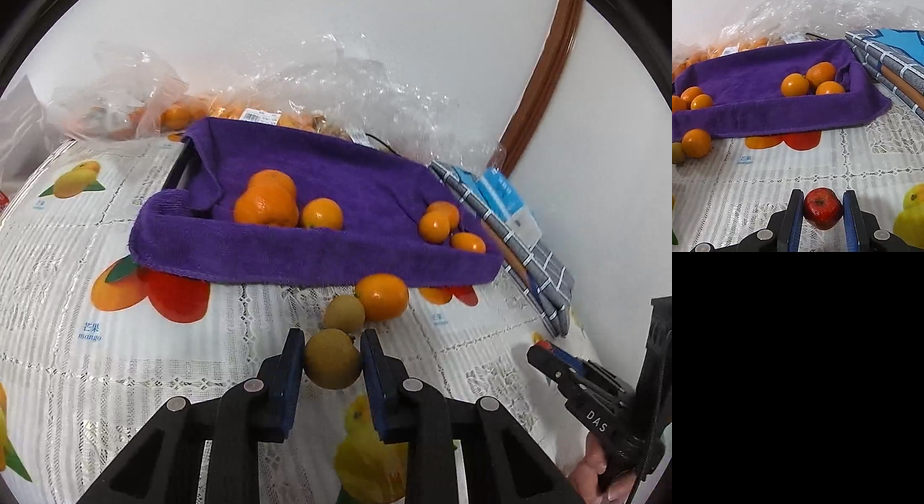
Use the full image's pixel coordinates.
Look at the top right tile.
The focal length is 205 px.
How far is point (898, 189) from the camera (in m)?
0.15
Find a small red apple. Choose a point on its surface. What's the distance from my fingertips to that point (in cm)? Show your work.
Where the fingertips would meet: at (825, 200), depth ≈ 12.9 cm
Small red apple: at (823, 213), depth ≈ 10.0 cm
Forward = object depth - fingertip depth = 10.0 - 12.9 = -2.9 cm
Right of the fingertips ≈ -0.1 cm
Down from the fingertips ≈ -0.1 cm
Total distance = sqrt(forward^2 + right^2 + down^2) = sqrt((-2.9)^2 + (-0.1)^2 + (-0.1)^2) = 2.9 cm
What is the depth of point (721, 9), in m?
0.41
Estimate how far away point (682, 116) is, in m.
0.20
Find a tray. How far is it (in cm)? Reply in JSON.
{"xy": [766, 117], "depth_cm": 20.2}
